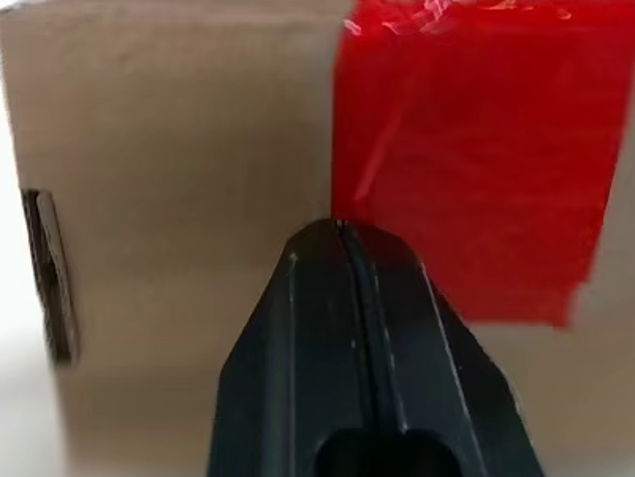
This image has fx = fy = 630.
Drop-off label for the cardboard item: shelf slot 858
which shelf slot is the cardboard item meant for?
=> Slot 858
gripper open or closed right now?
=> The gripper is closed, or very nearly so.
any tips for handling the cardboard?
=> Grip gently, don't crush it
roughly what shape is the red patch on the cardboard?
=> Rectangular
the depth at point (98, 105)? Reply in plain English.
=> Point (98, 105) sits about 3.5 inches away.
